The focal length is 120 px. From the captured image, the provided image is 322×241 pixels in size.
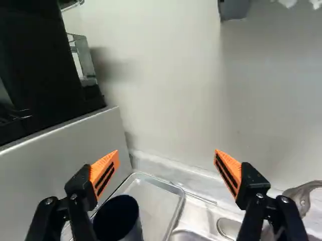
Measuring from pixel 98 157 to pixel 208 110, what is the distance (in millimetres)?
347

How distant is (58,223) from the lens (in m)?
0.102

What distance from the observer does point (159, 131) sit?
454 mm

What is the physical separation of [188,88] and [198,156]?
0.774ft

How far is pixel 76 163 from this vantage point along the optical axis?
0.299m

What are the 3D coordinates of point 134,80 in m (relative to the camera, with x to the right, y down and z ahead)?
(-0.106, -0.153, 0.410)

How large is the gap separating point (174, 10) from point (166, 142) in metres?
0.385

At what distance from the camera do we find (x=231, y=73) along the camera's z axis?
0.286 m

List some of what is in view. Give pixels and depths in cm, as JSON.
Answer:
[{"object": "shallow tray", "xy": [157, 203], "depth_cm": 42.5}]

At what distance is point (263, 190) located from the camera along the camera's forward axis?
101 mm

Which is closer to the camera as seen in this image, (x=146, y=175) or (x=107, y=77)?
(x=107, y=77)

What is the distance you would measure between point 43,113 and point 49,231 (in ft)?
0.843

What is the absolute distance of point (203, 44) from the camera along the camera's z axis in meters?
0.286

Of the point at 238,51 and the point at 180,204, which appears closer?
the point at 238,51

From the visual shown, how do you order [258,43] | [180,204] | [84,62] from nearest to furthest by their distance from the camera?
[258,43] → [84,62] → [180,204]

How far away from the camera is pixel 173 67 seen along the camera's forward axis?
33.7cm

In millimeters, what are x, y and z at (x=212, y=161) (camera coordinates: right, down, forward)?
(159, 124, 409)

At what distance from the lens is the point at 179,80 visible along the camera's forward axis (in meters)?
0.345
